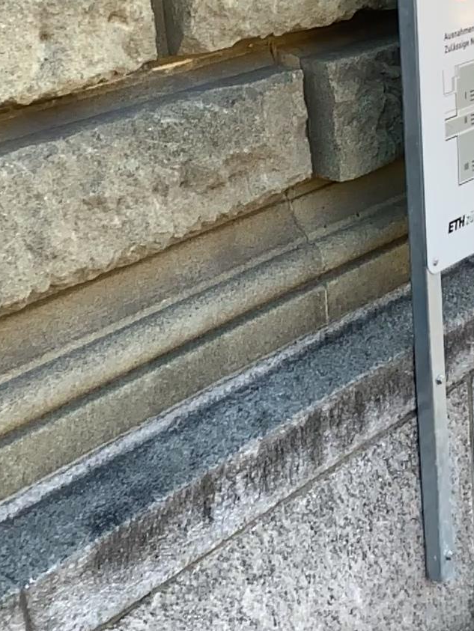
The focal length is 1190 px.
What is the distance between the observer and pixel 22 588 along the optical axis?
61.8 inches

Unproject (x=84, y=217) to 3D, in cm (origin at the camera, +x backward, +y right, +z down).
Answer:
(-165, -21, -14)

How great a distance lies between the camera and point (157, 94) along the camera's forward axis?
178 centimetres

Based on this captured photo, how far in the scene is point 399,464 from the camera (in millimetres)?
2130

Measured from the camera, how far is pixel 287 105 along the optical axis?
1916 millimetres

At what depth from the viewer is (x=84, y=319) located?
1.76 m

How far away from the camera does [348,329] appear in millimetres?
2132

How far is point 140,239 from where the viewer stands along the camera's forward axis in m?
1.75

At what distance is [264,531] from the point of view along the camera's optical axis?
1.90 m

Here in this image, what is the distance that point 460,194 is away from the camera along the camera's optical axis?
6.70 ft
